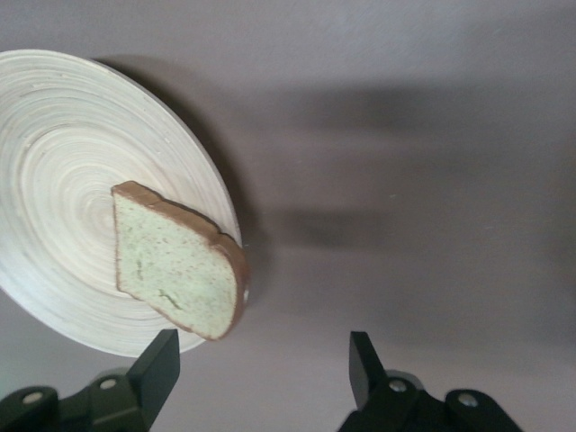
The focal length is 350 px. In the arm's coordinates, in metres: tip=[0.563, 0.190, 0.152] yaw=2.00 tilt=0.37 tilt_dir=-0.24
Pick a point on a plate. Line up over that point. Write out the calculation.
Plate: pixel (83, 130)
Spot straight below the gripper: (317, 217)
Gap right in the picture ≈ -0.207 m
Gap up in the picture ≈ 0.072 m
Picture right, in the arm's axes = (cos(yaw), sin(yaw)) = (cos(2.00), sin(2.00)) = (-0.416, 0.909)
Picture up, in the arm's axes = (-sin(yaw), cos(yaw)) = (-0.909, -0.416)
Move = gap right · picture right + gap up · picture up = -0.207 · (-0.416, 0.909) + 0.072 · (-0.909, -0.416) = (0.021, -0.218) m
Target = tip + move = (0.563, 0.190) + (0.021, -0.218) = (0.584, -0.028) m
Length of the move = √(0.021² + (-0.218)²) = 0.219 m
Lined up already (within 0.02 m)? 0.219 ≥ 0.02, so no
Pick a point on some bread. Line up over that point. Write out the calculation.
Bread: pixel (178, 265)
Spot straight below the gripper: (317, 217)
Gap right in the picture ≈ -0.113 m
Gap up in the picture ≈ -0.035 m
Picture right, in the arm's axes = (cos(yaw), sin(yaw)) = (cos(2.00), sin(2.00)) = (-0.416, 0.909)
Picture up, in the arm's axes = (-sin(yaw), cos(yaw)) = (-0.909, -0.416)
Move = gap right · picture right + gap up · picture up = -0.113 · (-0.416, 0.909) + (-0.035) · (-0.909, -0.416) = (0.079, -0.088) m
Target = tip + move = (0.563, 0.190) + (0.079, -0.088) = (0.642, 0.102) m
Length of the move = √(0.079² + (-0.088)²) = 0.118 m
Lined up already (within 0.02 m)? 0.118 ≥ 0.02, so no
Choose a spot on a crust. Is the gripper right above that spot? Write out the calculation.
Crust: pixel (181, 215)
Spot straight below the gripper: (317, 217)
Gap right in the picture ≈ -0.109 m
Gap up in the picture ≈ 0.008 m
Picture right, in the arm's axes = (cos(yaw), sin(yaw)) = (cos(2.00), sin(2.00)) = (-0.416, 0.909)
Picture up, in the arm's axes = (-sin(yaw), cos(yaw)) = (-0.909, -0.416)
Move = gap right · picture right + gap up · picture up = -0.109 · (-0.416, 0.909) + 0.008 · (-0.909, -0.416) = (0.038, -0.102) m
Target = tip + move = (0.563, 0.190) + (0.038, -0.102) = (0.601, 0.088) m
Length of the move = √(0.038² + (-0.102)²) = 0.109 m
Lined up (within 0.02 m)? 0.109 ≥ 0.02, so no
